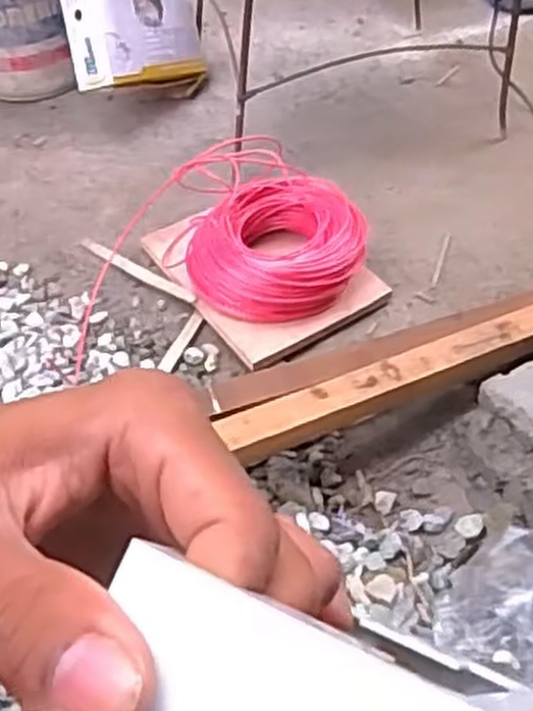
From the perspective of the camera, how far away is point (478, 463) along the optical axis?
3.059 feet

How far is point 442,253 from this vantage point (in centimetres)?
116.3

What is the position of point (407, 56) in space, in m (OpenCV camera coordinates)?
(0.272, -0.576, 1.501)

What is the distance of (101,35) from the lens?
1.315 meters

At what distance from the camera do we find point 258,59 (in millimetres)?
1589

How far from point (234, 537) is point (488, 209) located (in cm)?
113.5

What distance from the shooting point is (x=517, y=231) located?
118.0cm

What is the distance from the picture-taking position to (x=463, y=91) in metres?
1.457

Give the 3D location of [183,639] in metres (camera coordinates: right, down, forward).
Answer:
(-0.015, 0.050, 0.159)

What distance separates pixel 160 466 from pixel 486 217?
1.110 m

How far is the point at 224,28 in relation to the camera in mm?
1695

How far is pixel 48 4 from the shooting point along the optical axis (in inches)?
55.45

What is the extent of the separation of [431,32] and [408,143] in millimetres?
396

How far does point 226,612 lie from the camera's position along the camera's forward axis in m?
0.157

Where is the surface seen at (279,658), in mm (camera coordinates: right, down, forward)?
(2, 51, 151)
